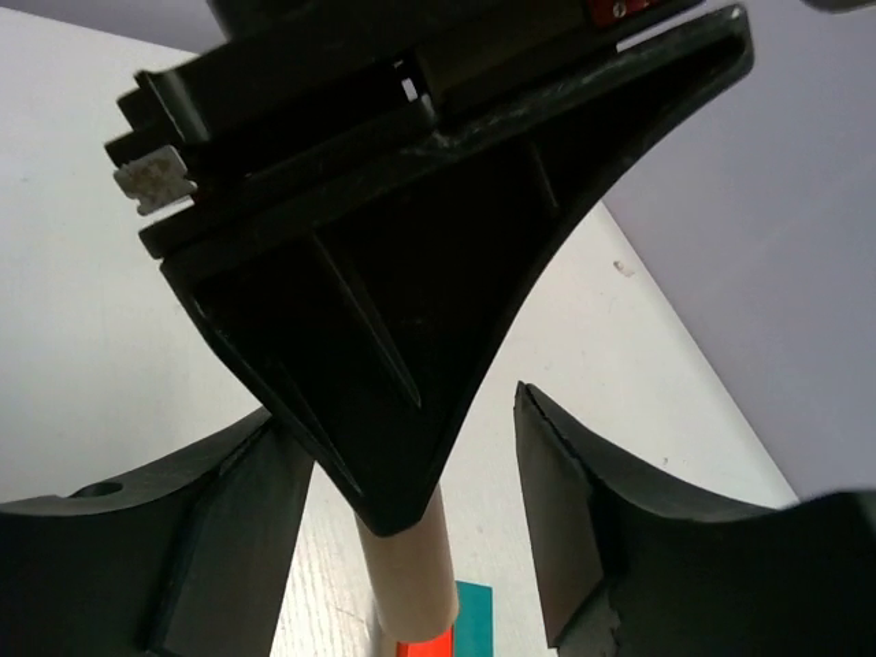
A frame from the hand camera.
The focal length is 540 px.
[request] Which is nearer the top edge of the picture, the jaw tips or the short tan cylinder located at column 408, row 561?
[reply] the jaw tips
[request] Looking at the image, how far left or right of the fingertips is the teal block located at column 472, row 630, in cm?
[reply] 2.5 centimetres right
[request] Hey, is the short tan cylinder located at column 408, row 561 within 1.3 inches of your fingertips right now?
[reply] no
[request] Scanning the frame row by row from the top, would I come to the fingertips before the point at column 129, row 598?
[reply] yes
